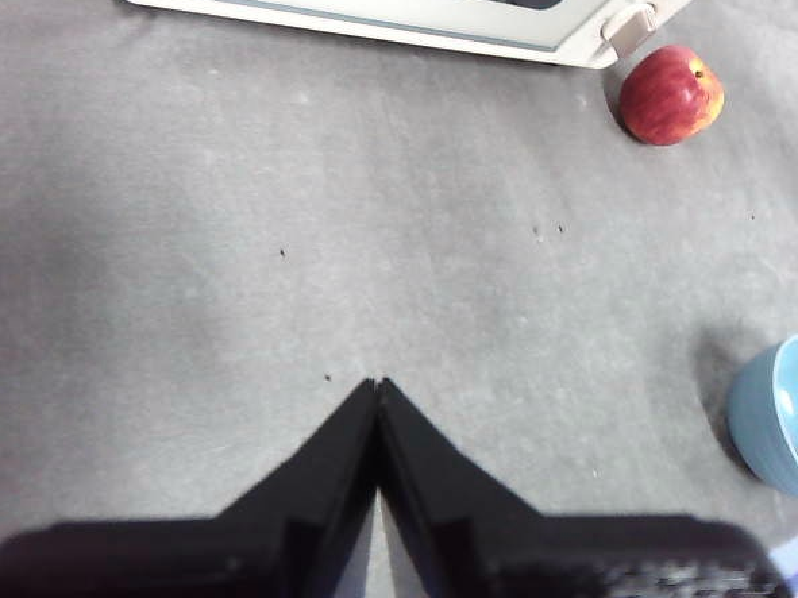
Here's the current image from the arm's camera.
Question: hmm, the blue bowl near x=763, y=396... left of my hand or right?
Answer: right

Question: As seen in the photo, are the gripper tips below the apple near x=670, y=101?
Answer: yes

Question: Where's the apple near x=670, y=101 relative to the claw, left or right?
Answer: right

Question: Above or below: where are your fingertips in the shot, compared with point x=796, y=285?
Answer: below

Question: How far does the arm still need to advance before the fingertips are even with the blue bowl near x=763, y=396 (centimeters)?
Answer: 24.1 centimeters

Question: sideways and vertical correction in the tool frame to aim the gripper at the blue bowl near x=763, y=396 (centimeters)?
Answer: right: 25.8 centimeters; down: 14.8 centimeters

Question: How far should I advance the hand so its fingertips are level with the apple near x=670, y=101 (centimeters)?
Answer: 38.2 centimeters

